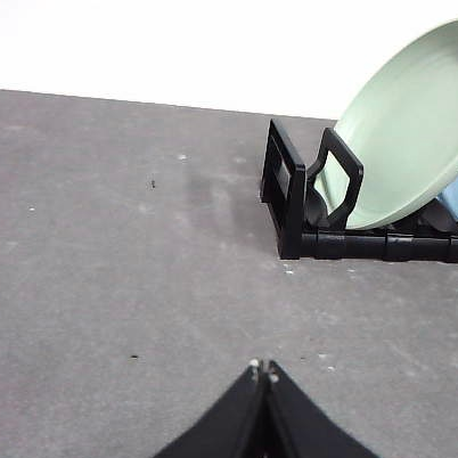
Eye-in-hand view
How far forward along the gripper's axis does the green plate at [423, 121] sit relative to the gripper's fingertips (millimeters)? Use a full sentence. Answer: The approach depth from the fingertips to the green plate at [423, 121] is about 359mm.
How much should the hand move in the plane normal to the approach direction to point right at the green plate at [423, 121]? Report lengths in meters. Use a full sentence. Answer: Aligning the claw with the green plate at [423, 121] in the gripper's frame takes 0.140m to the right and 0.038m up.
